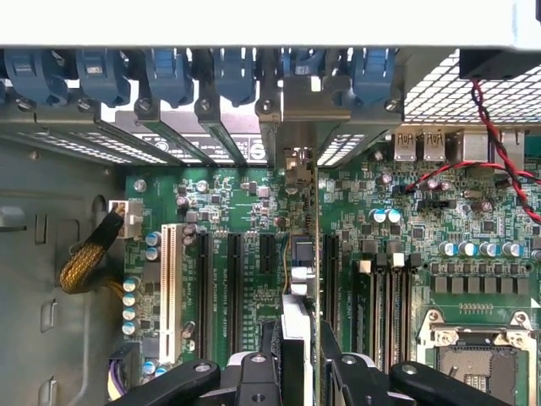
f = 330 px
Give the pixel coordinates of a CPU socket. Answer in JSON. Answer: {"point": [478, 360]}
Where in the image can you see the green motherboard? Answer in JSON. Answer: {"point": [237, 204]}
